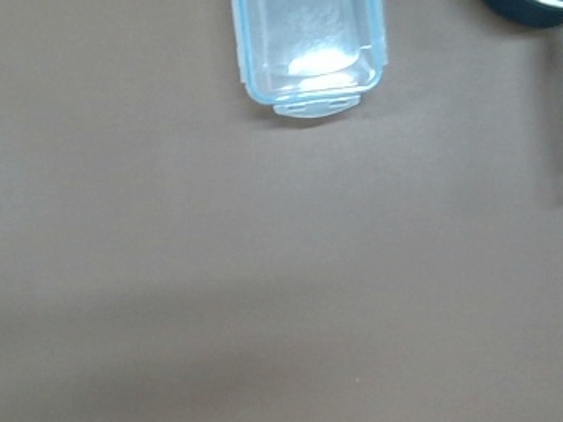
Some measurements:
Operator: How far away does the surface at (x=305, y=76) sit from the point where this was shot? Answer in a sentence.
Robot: The picture puts the surface at (x=305, y=76) at a depth of 59.6 centimetres.
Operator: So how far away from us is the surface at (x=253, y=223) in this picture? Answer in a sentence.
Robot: The camera is separated from the surface at (x=253, y=223) by 65.9 centimetres.
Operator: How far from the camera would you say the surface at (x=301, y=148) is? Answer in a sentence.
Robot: In this image, the depth of the surface at (x=301, y=148) is roughly 65.4 centimetres.
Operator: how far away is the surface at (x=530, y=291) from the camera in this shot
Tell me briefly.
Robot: The depth of the surface at (x=530, y=291) is 64.8 centimetres.
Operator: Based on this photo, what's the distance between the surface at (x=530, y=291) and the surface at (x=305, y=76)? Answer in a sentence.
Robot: Taking depth into account, the surface at (x=530, y=291) and the surface at (x=305, y=76) are 33.2 centimetres apart.
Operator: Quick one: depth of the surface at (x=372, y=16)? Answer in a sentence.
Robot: Judging by eye, the surface at (x=372, y=16) is 58.4 centimetres from the camera.
